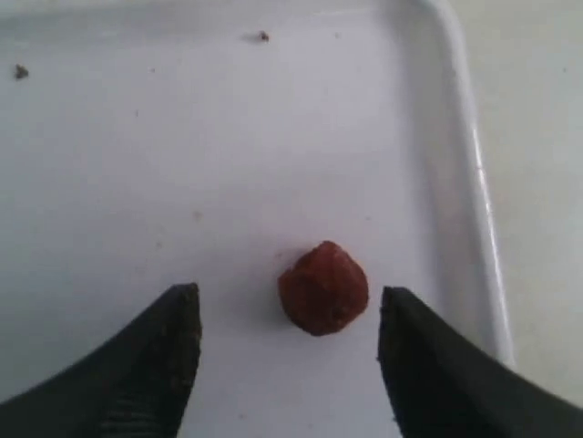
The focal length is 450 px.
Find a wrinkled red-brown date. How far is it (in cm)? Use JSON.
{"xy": [323, 287], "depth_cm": 13.7}
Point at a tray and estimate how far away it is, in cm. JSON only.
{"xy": [474, 182], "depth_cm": 16.5}
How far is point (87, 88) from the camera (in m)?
0.16
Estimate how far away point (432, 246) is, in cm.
16.7
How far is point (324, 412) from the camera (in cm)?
15.8
